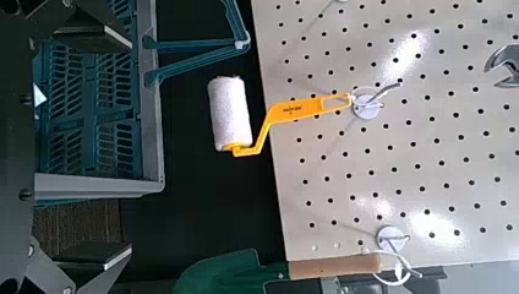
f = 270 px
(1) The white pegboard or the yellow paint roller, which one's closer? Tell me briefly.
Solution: Going with the yellow paint roller.
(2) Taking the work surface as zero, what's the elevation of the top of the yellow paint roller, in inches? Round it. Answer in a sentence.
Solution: Its top is 4 in up.
